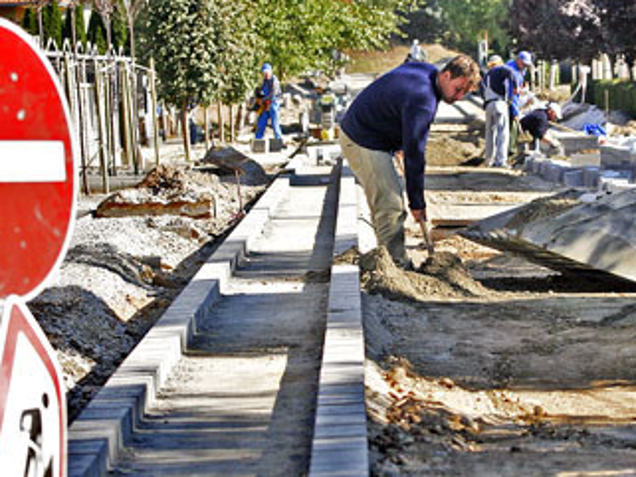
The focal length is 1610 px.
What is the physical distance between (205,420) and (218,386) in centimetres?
87

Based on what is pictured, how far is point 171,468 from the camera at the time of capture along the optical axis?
22.4 feet

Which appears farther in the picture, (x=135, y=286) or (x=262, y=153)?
(x=262, y=153)

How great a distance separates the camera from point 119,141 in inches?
1246

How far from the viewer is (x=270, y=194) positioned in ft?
71.2

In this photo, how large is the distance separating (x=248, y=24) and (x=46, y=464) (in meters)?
29.5

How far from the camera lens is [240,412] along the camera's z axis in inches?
312

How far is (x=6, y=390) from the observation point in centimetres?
463

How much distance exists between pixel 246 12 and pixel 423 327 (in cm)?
2464

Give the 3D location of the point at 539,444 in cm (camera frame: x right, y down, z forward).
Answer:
(97, 90, 700)

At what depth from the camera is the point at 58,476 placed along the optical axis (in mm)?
4979

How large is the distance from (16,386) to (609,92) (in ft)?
144

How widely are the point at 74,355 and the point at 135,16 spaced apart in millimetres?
33327

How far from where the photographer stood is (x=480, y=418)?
7.76 metres

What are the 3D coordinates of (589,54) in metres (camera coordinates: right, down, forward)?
(7.98, -5.43, 46.88)

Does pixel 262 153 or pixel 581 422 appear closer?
pixel 581 422

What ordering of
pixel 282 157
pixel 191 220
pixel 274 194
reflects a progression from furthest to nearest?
1. pixel 282 157
2. pixel 274 194
3. pixel 191 220

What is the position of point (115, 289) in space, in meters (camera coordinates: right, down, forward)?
(-1.49, 0.38, 12.05)

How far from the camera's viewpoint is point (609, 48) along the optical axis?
1776 inches

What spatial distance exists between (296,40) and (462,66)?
28585mm

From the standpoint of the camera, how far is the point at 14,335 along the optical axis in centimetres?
466

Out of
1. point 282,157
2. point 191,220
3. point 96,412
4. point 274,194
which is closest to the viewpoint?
point 96,412

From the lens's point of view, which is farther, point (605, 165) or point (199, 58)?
point (199, 58)
